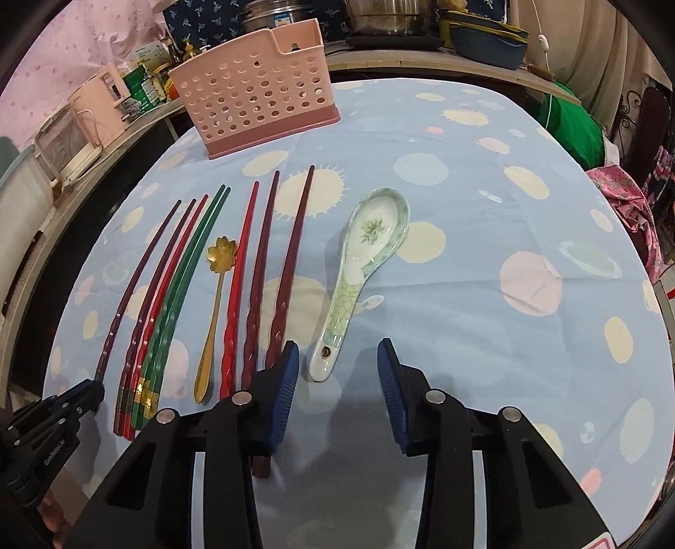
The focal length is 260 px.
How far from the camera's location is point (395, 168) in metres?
0.206

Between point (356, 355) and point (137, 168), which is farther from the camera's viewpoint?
point (137, 168)

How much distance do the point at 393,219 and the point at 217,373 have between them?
145 mm

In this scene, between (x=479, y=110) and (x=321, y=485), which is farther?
(x=479, y=110)

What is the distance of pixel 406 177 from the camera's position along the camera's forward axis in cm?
19.7

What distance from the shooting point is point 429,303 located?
0.454 ft

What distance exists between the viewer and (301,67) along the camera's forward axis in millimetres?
216

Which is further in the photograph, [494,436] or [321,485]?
[321,485]

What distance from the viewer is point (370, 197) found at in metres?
0.150

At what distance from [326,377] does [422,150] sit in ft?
0.699

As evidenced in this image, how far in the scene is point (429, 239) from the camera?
0.161 metres

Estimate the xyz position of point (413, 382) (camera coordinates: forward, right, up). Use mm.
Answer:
(86, 27, -35)

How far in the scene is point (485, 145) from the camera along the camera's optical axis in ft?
0.707

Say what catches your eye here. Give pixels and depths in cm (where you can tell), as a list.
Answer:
- pink perforated utensil holder (257, 97): 23.8 cm
- green bag (573, 123)
- gold flower spoon (222, 253): 18.0 cm

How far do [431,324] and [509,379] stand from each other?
53mm

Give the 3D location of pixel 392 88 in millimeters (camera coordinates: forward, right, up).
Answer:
(347, 90, 333)

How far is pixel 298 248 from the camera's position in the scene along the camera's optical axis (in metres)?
0.176

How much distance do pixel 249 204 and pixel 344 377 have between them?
166 millimetres
